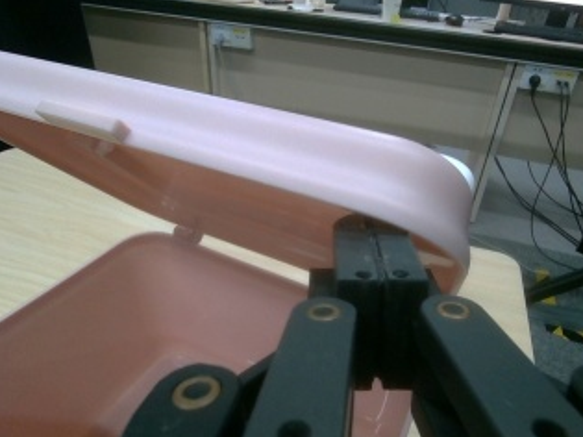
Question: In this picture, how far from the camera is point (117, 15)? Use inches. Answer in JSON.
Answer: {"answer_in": 65.1}

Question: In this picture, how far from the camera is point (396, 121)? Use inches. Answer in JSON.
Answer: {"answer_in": 59.5}

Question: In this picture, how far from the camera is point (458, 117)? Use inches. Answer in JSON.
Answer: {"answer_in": 56.6}

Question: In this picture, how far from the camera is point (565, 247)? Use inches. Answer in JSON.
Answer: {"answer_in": 56.9}

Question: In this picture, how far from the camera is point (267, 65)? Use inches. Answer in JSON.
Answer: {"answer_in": 62.2}

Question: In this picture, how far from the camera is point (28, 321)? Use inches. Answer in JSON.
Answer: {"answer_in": 9.5}

